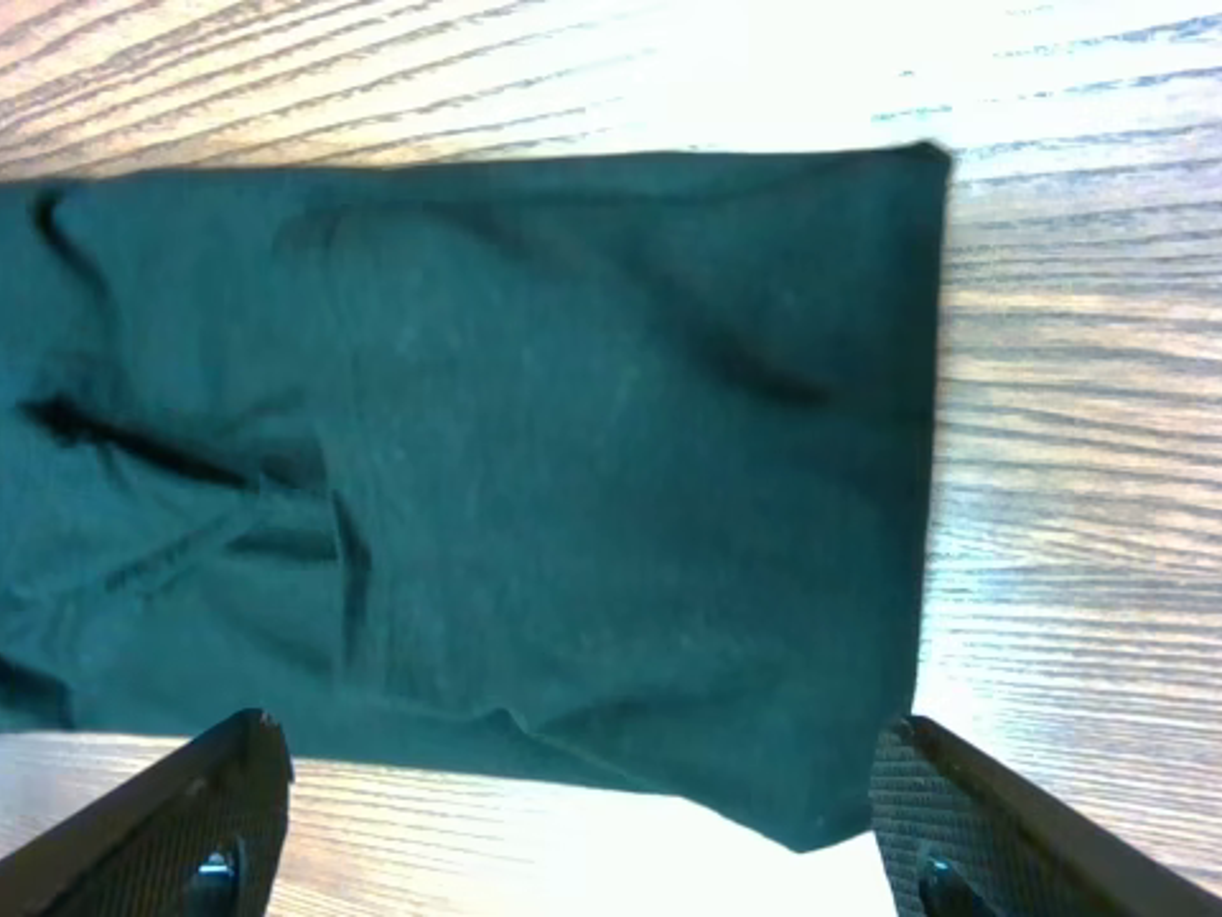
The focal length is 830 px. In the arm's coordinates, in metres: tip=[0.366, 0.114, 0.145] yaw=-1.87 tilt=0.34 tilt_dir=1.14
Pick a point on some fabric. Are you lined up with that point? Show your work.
Fabric: pixel (436, 444)
Spot straight below the gripper: (758, 397)
Gap right in the picture ≈ -0.096 m
Gap up in the picture ≈ -0.025 m
Picture right, in the arm's axes = (cos(yaw), sin(yaw)) = (cos(-1.87), sin(-1.87)) = (-0.295, -0.956)
Picture up, in the arm's axes = (-sin(yaw), cos(yaw)) = (0.956, -0.295)
Move = gap right × picture right + gap up × picture up = -0.096 × (-0.295, -0.956) + (-0.025) × (0.956, -0.295) = (0.004, 0.099) m
Target = tip + move = (0.366, 0.114) + (0.004, 0.099) = (0.370, 0.213) m
Length of the move = √(0.004² + 0.099²) = 0.099 m
Lined up (within 0.02 m)? 0.099 ≥ 0.02, so no
